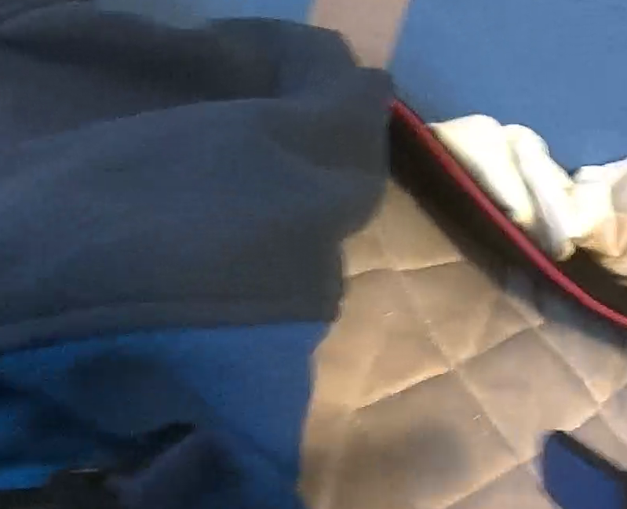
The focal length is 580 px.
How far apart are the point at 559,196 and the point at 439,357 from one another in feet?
0.288

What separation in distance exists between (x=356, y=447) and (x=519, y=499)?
58 millimetres

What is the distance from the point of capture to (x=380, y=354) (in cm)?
20.1

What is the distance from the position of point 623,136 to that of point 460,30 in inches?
3.73

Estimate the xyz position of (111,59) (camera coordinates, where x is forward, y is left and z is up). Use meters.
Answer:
(0.210, 0.080, 0.077)

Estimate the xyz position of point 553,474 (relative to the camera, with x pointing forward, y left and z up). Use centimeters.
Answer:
(11.4, -5.2, -4.8)

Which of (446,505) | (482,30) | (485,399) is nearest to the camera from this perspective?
(446,505)

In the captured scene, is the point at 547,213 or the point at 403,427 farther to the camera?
the point at 547,213

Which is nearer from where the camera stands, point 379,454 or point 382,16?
point 379,454

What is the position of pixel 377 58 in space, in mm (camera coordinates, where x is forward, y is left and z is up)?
(257, -28, 91)

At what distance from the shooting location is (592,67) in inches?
9.41

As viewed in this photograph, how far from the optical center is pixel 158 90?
213 mm

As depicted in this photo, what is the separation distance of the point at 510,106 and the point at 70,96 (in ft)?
0.624

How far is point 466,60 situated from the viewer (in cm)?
25.0

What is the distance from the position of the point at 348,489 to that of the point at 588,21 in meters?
0.223

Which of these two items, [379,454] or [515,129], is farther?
[515,129]

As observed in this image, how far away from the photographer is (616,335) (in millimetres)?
230

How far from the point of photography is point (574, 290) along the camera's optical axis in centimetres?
21.3

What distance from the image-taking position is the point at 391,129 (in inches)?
10.03

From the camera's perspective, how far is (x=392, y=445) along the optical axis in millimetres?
178

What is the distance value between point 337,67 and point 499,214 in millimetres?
88

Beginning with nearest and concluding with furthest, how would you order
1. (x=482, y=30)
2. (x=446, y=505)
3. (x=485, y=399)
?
(x=446, y=505) < (x=485, y=399) < (x=482, y=30)

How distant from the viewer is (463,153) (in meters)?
0.242
